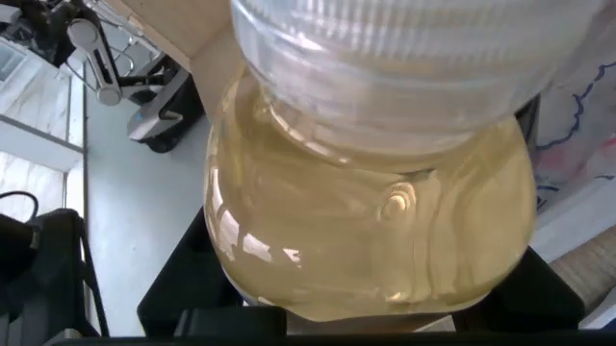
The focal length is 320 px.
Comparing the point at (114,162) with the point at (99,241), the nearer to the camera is the point at (99,241).
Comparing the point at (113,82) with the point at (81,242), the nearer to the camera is the point at (81,242).
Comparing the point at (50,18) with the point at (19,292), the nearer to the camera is the point at (19,292).
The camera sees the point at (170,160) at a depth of 1.7 metres.
